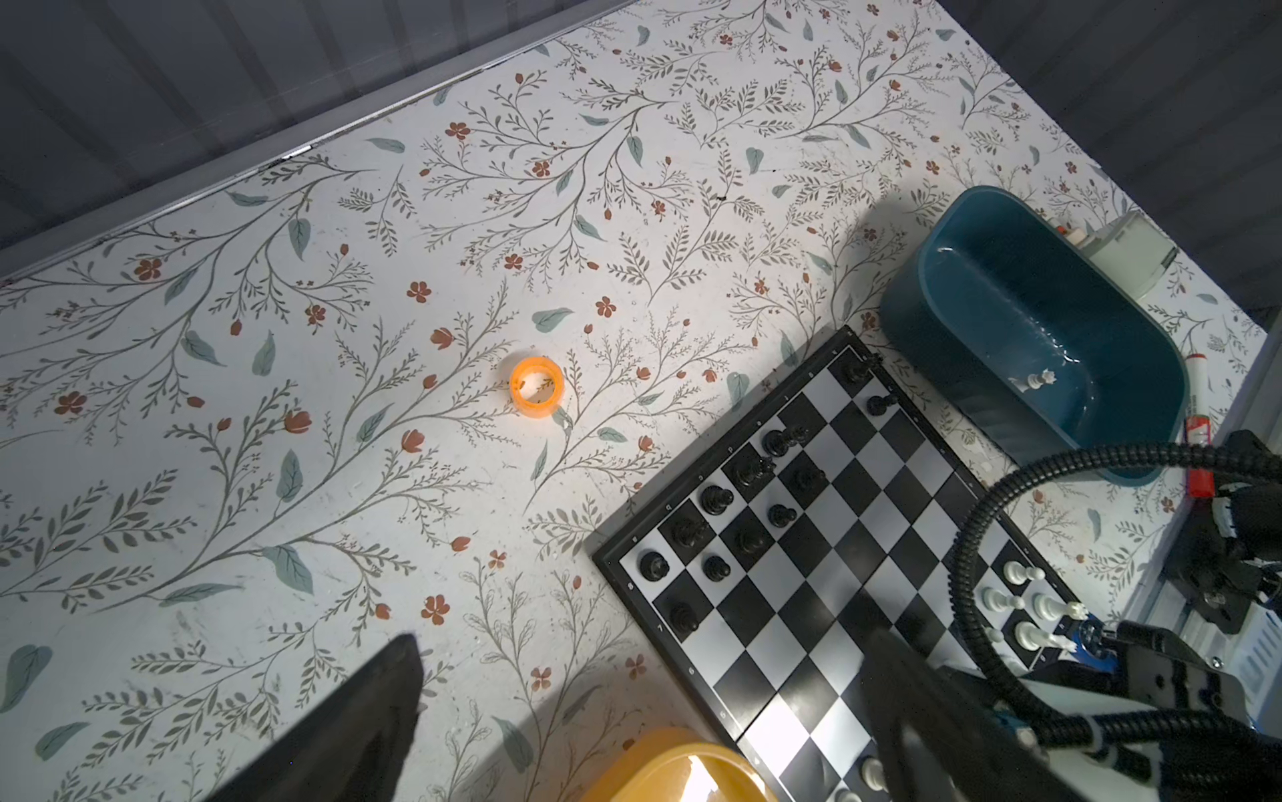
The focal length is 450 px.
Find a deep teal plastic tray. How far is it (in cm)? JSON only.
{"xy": [999, 307], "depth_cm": 44.5}
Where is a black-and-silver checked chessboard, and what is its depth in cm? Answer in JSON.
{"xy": [848, 575], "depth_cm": 32.9}
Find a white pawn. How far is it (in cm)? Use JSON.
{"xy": [1017, 572], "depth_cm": 34.7}
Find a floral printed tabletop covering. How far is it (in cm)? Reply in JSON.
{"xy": [282, 486], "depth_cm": 29.1}
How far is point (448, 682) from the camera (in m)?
0.280
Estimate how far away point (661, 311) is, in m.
0.377
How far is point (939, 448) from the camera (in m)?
0.374
